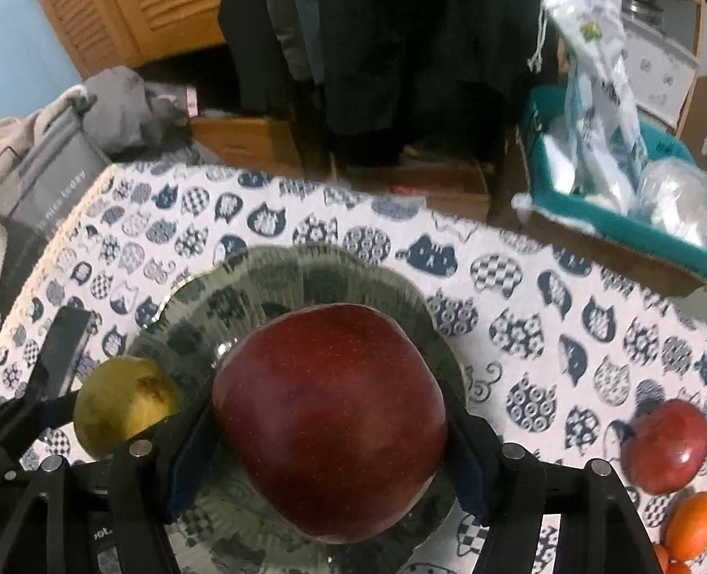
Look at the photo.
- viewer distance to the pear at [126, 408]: 13.4 cm
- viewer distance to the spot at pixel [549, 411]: 17.6 cm
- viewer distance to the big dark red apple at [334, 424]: 6.9 cm
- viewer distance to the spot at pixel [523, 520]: 4.8 cm
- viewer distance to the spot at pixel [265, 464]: 7.2 cm
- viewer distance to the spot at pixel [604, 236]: 31.5 cm
